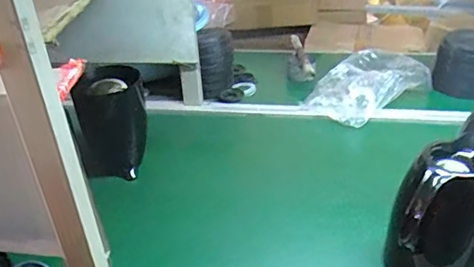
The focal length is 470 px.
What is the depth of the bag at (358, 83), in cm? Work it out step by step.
Opposite edges: (312, 110), (412, 57)
Physical size ≈ 27.0 cm
Apparent size = √((412 - 312)² + (110 - 57)²) = 113 px
Distance = focal length · physical size / apparent size = 470 · 27.0 / 113 = 112.3 cm
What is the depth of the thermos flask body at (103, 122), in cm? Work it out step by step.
Opposite edges: (108, 64), (108, 176)
Physical size ≈ 21.3 cm
Apparent size = 176 - 64 = 112 px
Distance = focal length · physical size / apparent size = 470 · 21.3 / 112 = 89.4 cm
